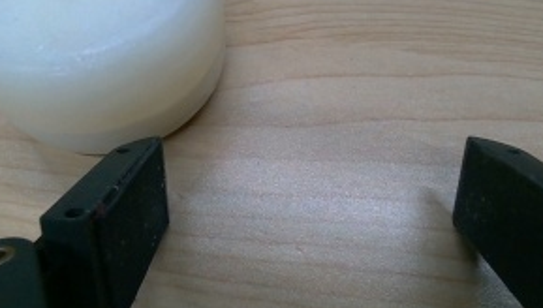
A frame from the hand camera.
Input: Determine whether the spot at pixel 496,188 is positioned farther from the camera than the spot at pixel 386,76.
Output: No.
Input: From the camera's viewpoint, is the spot at pixel 322,115 closer in than the white puck located at 81,27?
Output: No.
Input: Depth of the spot at pixel 102,89 from the viewer?
Output: 8.6cm.
Input: From the camera's point of view, is the spot at pixel 425,194 more than 16cm away?
Output: No.
Input: What's the camera depth reading for the spot at pixel 491,160?
Output: 7.8cm.
Input: Estimate the distance from the camera to the spot at pixel 220,307.
Output: 9.6cm.
Input: Find the real distance, not the image one, between the white puck located at 81,27 and the spot at pixel 322,115.
Output: 6.6cm.
